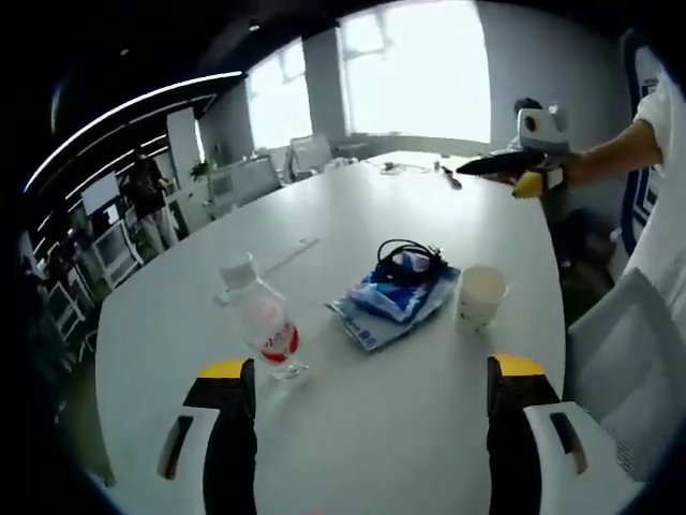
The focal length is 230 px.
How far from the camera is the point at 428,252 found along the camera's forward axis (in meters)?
0.396

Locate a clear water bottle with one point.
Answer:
(263, 320)

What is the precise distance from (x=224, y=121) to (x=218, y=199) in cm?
372.2

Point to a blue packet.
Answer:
(394, 298)

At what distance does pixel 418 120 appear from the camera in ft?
6.723

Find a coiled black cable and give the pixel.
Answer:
[408, 256]

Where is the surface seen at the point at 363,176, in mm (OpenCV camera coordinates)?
(-2, -444, 1095)

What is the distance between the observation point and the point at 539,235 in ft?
1.645

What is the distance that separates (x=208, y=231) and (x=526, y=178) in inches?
38.00

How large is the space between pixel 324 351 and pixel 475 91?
2.454m

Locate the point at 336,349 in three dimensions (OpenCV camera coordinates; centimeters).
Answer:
(-3.9, 11.6, 29.7)

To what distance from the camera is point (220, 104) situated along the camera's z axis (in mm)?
3526

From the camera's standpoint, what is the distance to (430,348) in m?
0.284

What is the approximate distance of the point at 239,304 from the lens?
0.173 meters

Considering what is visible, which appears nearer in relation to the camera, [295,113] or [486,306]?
[486,306]

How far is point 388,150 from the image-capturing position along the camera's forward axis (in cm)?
236.9

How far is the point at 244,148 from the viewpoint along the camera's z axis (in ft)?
12.803

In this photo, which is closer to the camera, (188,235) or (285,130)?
(188,235)

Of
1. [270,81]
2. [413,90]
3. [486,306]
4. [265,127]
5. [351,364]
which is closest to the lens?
[486,306]

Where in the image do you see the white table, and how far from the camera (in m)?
(354,428), 0.202 m

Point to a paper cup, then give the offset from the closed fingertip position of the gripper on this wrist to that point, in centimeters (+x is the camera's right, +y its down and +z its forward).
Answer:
(480, 295), offset (15.0, -1.1, 13.6)

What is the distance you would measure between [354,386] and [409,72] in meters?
2.681
